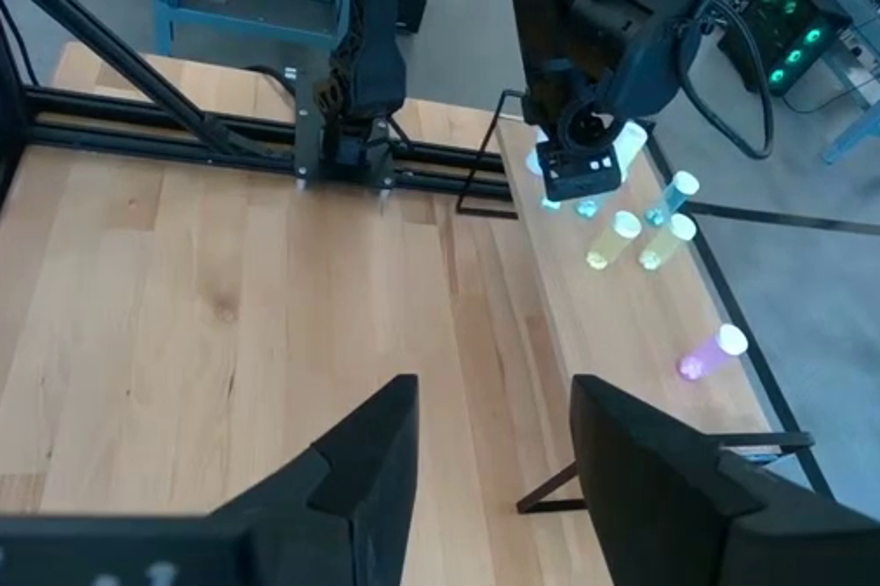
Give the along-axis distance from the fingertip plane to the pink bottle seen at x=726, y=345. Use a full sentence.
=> Counting only the direction the gripper points, the pink bottle seen at x=726, y=345 is ahead of the jaw tips by 334mm.
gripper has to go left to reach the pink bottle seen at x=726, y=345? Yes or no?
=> no
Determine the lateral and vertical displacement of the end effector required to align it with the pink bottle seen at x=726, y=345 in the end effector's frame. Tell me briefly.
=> Shift 237mm to the right and 137mm down.
